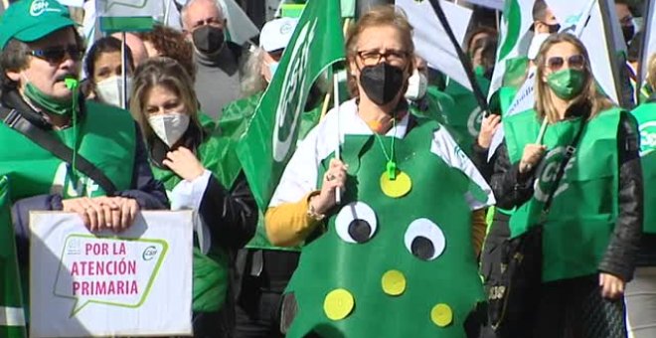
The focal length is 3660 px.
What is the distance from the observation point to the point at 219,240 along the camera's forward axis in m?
15.5

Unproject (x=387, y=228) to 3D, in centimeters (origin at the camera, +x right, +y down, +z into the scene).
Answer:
(22, 22, 1382)

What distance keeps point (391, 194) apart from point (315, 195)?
31 cm

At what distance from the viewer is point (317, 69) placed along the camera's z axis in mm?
14437

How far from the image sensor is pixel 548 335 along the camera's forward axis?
1645 cm

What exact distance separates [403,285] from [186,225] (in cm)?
111

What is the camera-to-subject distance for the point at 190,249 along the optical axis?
13.1 m

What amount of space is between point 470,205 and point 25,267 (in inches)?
73.2

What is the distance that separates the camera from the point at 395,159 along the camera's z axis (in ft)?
45.7

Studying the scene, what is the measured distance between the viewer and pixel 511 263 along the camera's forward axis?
1652 centimetres

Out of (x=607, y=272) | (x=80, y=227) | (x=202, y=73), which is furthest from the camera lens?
(x=202, y=73)

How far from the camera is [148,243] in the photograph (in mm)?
12945

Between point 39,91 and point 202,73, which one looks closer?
point 39,91

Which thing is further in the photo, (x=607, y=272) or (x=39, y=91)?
(x=607, y=272)

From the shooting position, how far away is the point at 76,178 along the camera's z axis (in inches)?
520

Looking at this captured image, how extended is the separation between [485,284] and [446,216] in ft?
12.0

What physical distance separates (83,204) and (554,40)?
4429 mm

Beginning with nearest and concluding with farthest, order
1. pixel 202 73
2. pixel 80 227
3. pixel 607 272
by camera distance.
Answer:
pixel 80 227 < pixel 607 272 < pixel 202 73

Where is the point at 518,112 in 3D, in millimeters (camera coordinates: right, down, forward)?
(894, -264, 17219)

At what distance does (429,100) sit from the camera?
1978 centimetres

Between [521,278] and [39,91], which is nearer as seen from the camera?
[39,91]

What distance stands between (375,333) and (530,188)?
8.88 ft

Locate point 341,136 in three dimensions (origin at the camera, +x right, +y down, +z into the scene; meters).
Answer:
(0.05, -0.12, 14.03)
